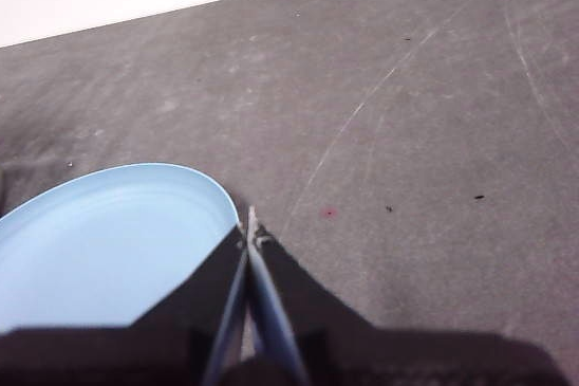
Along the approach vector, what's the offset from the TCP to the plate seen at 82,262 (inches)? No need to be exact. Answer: 6
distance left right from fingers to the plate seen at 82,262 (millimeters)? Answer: left 111
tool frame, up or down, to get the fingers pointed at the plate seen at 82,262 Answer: down
